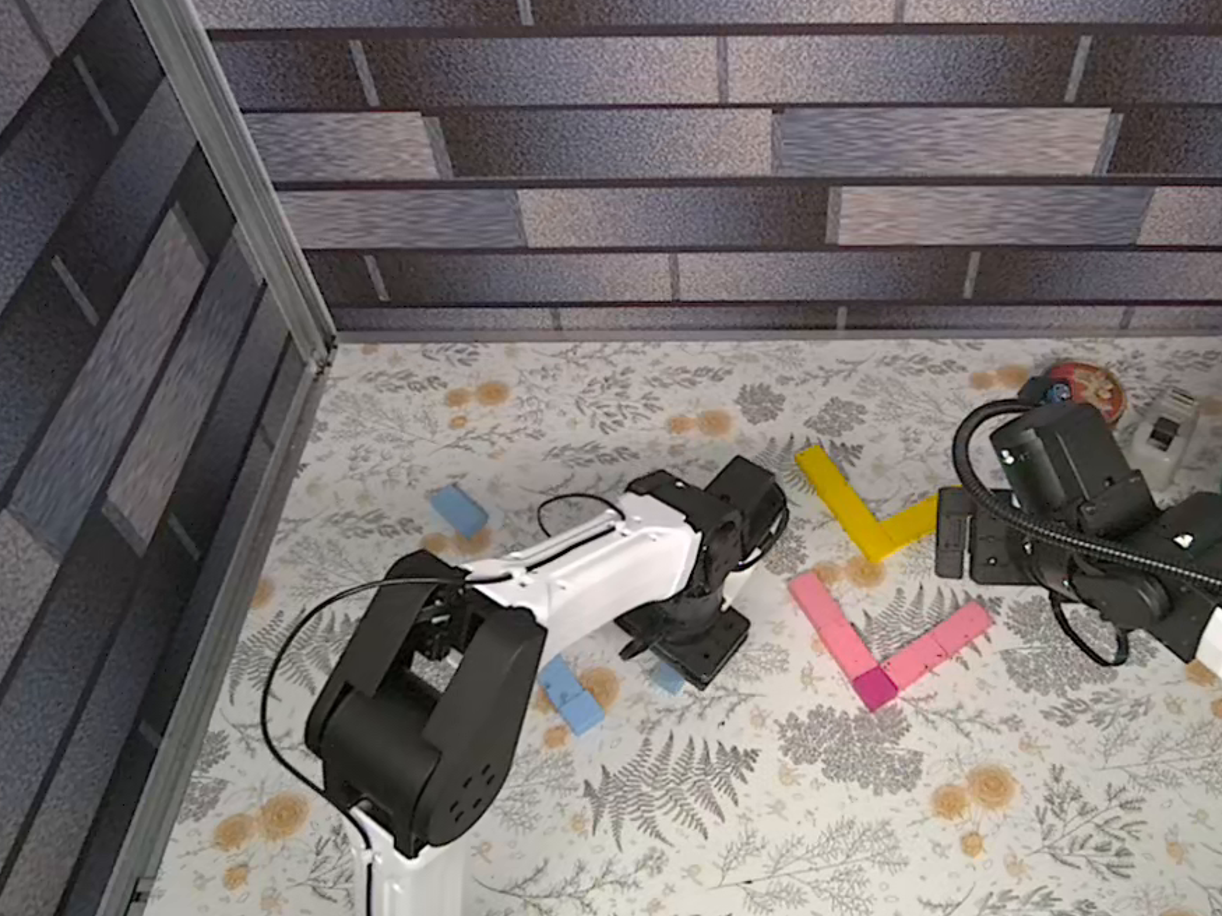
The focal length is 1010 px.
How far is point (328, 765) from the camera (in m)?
0.532
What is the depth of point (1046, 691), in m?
0.946
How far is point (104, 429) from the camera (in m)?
0.866
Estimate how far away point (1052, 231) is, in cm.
116.5
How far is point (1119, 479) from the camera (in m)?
0.594
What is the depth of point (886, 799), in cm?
88.3
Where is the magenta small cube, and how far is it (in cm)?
(876, 686), 94.3 cm
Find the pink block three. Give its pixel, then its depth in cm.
(845, 640), 97.2 cm
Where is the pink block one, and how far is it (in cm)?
(957, 631), 98.3 cm
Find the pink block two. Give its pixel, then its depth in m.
(916, 659), 0.959 m
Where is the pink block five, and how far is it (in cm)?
(819, 605), 100.2 cm
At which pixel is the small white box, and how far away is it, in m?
(1159, 436), 1.087 m
